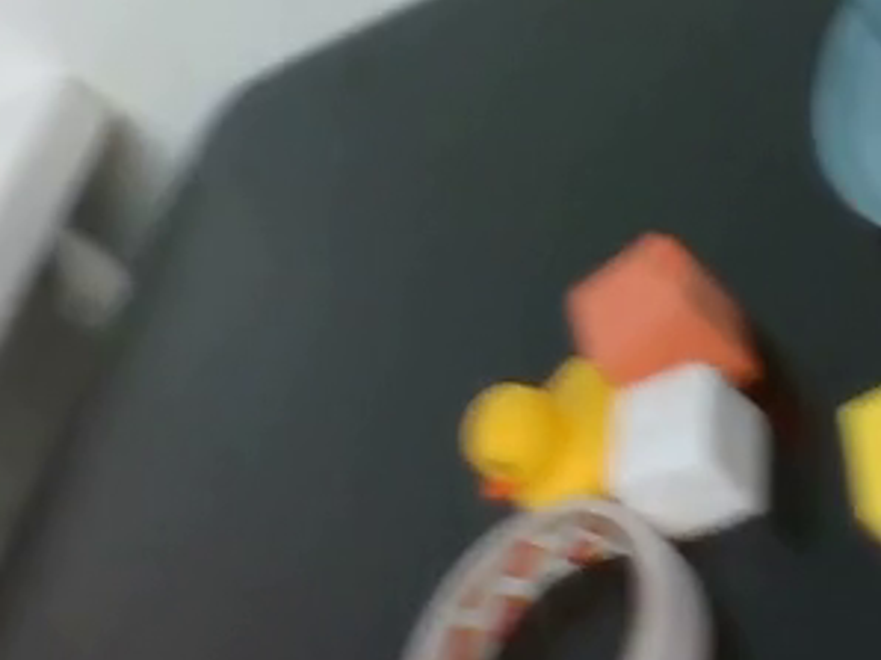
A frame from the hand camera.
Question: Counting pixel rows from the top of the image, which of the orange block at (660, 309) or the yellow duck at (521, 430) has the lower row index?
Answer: the orange block

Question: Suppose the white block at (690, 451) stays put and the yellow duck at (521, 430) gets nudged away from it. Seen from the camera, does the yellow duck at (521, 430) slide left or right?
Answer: left

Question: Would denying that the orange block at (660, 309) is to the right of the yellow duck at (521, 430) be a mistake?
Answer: yes

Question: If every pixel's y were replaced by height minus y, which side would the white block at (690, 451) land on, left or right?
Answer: right

